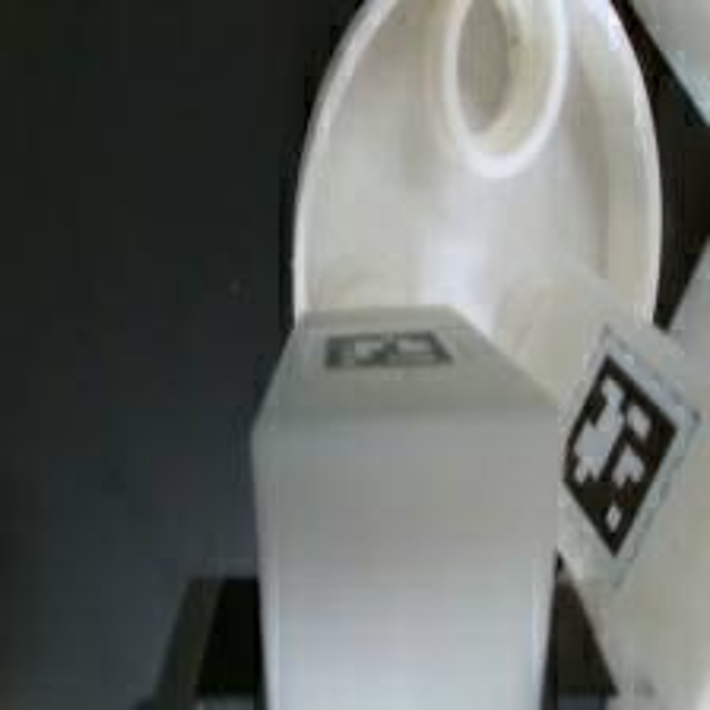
Prompt: How far back from the lens is the spot at pixel (337, 638)? Roughly is fine.
Response: Around 7cm.

Prompt: From this vantage point, how far off is the spot at pixel (458, 150)? Roughly is fine.
Response: Around 14cm.

Prompt: Is it more than 6.5cm from the camera to the spot at pixel (391, 290)?
Response: Yes.

Prompt: How far off is the spot at pixel (673, 220) from whoever took this picture? Roughly is fine.
Response: Around 17cm.

